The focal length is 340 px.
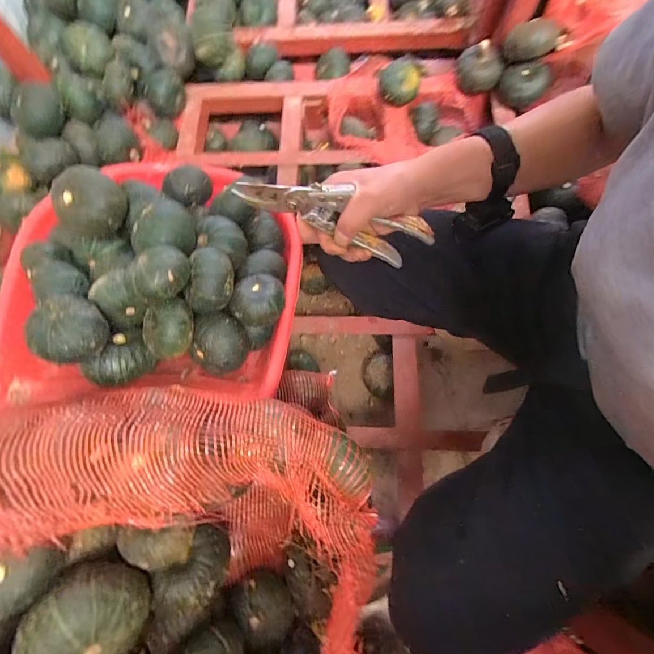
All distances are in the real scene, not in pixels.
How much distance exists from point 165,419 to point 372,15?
4.115ft

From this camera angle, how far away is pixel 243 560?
1.573 ft

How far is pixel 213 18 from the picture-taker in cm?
83.4

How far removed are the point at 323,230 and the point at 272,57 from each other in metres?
0.957

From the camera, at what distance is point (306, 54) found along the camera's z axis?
1026 millimetres

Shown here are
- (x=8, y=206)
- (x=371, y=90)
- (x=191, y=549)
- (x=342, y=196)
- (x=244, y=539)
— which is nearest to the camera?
(x=342, y=196)

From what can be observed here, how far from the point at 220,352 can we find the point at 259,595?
338mm

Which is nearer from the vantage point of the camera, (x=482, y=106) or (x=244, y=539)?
(x=244, y=539)

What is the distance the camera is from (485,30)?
95.6 cm

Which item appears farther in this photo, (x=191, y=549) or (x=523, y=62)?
(x=523, y=62)

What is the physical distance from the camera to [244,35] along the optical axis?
945mm

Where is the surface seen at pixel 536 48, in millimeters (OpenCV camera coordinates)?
(498, -660, 805)

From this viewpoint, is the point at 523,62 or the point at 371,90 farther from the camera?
the point at 371,90

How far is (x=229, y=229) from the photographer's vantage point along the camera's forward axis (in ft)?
1.774

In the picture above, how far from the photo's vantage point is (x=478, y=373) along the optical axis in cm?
80.3

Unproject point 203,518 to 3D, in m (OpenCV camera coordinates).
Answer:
(-0.125, 0.194, 0.342)

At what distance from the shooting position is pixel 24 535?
0.305 m

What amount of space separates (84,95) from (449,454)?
115.8 centimetres

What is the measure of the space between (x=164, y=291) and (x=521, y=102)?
0.963 meters

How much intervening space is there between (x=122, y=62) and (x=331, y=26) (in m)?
0.584

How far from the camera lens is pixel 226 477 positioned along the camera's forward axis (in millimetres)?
374

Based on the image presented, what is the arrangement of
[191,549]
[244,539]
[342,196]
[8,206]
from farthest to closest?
[8,206], [244,539], [191,549], [342,196]

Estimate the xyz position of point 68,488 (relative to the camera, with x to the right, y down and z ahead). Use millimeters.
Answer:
(-247, 154, 322)
